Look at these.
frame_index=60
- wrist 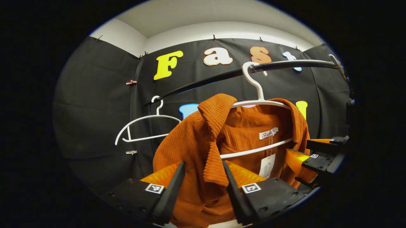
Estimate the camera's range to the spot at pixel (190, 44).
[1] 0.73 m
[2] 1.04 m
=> [1]
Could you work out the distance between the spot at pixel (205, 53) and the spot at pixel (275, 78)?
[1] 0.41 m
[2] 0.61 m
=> [2]
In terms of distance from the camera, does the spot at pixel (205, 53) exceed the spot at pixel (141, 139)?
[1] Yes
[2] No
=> [1]
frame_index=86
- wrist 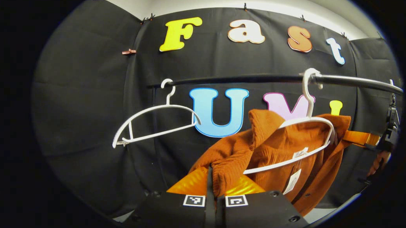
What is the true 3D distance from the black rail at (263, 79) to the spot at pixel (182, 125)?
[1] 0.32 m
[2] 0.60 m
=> [2]
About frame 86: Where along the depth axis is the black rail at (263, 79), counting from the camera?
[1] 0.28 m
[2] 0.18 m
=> [2]
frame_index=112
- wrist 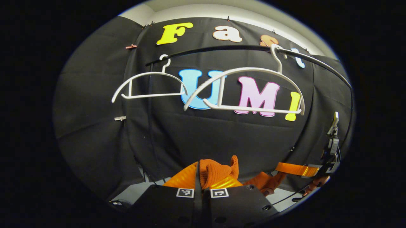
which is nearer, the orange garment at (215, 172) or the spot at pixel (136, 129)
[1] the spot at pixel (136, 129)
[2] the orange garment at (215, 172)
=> [2]
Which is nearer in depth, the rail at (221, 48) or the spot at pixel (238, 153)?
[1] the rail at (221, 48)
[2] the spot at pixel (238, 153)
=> [1]
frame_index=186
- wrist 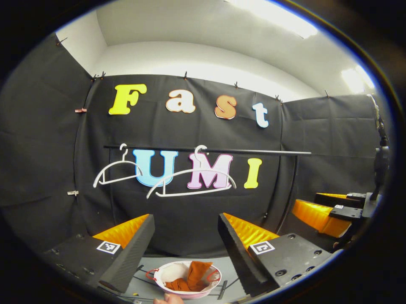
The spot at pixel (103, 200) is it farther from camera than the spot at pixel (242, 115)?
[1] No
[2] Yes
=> [1]
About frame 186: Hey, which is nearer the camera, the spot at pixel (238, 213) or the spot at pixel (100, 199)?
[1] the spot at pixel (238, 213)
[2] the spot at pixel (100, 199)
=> [2]
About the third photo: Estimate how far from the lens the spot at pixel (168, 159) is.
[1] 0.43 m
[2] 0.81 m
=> [2]
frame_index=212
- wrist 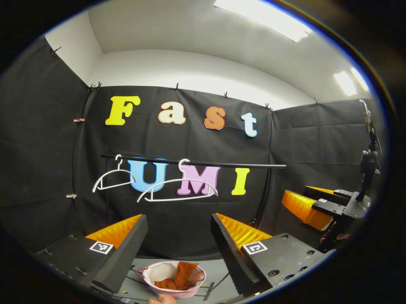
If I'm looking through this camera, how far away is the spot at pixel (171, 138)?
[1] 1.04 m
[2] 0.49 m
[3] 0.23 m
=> [1]
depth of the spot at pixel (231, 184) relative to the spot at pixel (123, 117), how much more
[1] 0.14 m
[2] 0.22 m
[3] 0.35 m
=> [2]
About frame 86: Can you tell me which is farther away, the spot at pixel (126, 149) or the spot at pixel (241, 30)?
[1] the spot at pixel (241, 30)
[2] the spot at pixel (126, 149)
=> [2]
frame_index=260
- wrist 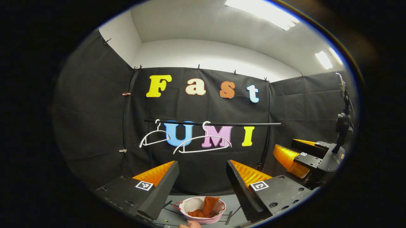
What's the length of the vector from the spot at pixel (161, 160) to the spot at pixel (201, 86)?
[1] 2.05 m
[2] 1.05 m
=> [2]
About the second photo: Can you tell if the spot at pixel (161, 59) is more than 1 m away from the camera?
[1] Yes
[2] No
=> [2]
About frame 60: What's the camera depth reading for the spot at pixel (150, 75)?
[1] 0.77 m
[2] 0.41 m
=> [1]
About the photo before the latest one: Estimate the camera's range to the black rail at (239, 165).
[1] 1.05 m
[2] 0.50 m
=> [2]
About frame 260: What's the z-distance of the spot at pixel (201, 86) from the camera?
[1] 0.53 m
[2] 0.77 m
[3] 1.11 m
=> [3]
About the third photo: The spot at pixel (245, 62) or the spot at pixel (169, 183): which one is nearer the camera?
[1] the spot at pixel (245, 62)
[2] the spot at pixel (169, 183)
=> [2]
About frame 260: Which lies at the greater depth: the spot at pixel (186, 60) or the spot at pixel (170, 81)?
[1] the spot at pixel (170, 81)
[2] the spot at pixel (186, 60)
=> [2]
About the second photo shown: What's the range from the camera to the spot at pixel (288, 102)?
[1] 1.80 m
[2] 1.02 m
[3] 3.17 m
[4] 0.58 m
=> [4]
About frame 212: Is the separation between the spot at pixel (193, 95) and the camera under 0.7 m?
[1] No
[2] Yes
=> [1]
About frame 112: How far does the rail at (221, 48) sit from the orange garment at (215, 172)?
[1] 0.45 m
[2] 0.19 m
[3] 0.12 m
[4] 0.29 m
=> [4]
